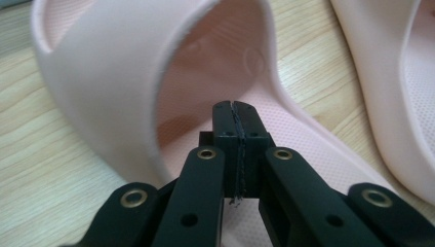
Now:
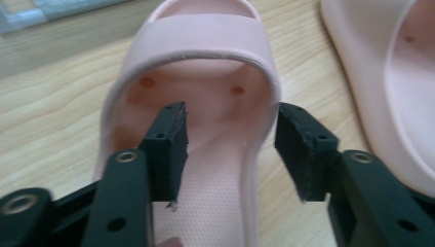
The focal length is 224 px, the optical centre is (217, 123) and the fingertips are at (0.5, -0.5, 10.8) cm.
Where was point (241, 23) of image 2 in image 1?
out of view
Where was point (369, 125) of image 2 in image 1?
[378, 122]
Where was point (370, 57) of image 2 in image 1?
[384, 36]
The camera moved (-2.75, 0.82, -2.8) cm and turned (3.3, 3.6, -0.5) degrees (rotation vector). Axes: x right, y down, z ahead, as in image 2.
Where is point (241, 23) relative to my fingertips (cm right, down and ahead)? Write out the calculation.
In image 1: out of view, so can't triangulate
Depth by eye ≈ 10.1 cm
Right of the camera = (x - centre x) × depth / focal length = (241 - 217) × 10.1 / 224 = 1.1 cm
Down from the camera = (y - centre y) × depth / focal length = (23 - 123) × 10.1 / 224 = -4.5 cm
Offset = (right, down, depth) - fingertips = (1.1, -4.5, 10.1) - (0.5, -0.5, 10.8) = (0.6, -4.0, -0.7) cm
Between the fingers? no
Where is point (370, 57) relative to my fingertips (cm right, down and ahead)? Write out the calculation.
In image 1: (384, 36)
Lens distortion: small, but there's too little parallax to triangulate reliably
Depth by eye ≈ 19.8 cm
Right of the camera ≈ 13.7 cm
Down from the camera ≈ -6.0 cm
Offset = (right, down, depth) - fingertips = (13.7, -6.0, 19.8) - (0.5, -0.5, 10.8) = (13.2, -5.5, 9.0) cm
Between the fingers? no
